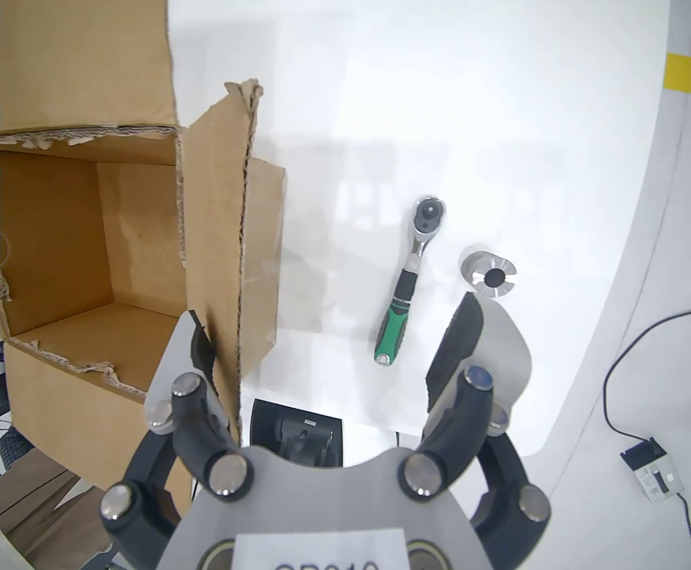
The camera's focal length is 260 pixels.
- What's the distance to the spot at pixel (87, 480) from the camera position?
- About 0.254 metres
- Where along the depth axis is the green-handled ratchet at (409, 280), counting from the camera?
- About 0.294 metres
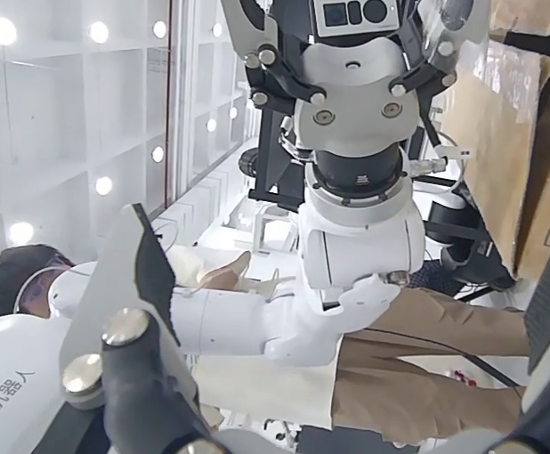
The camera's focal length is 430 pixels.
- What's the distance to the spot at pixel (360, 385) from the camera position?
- About 1.027 metres
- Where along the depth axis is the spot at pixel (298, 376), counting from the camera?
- About 1.038 metres
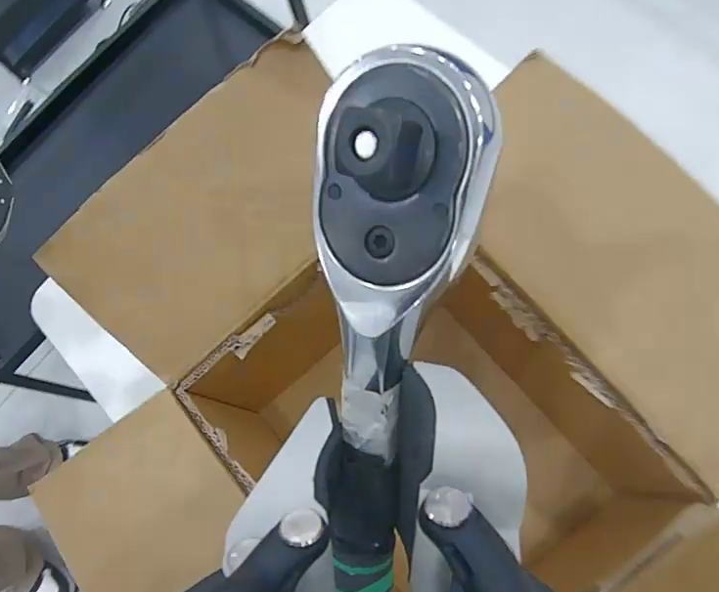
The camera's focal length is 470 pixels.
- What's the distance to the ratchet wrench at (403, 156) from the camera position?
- About 0.087 metres
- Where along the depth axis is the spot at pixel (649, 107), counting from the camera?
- About 1.251 metres
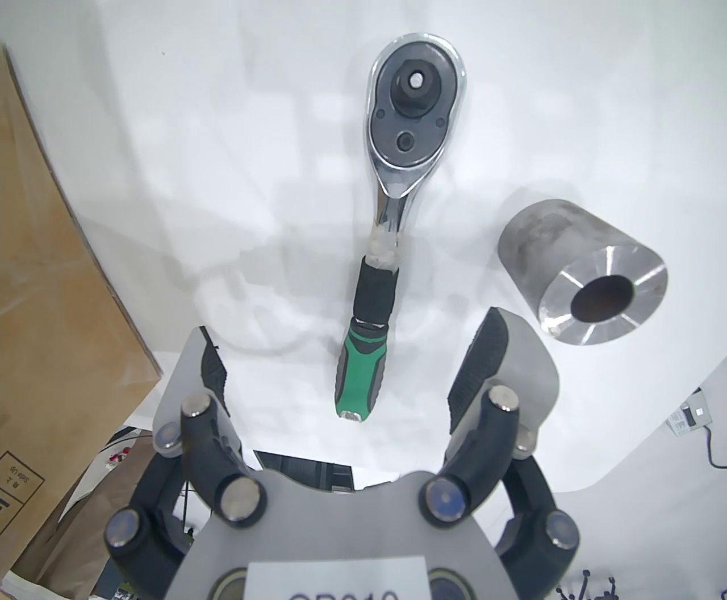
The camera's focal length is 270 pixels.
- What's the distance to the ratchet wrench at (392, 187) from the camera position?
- About 0.104 metres
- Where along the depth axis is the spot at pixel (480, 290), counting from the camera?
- About 0.142 metres
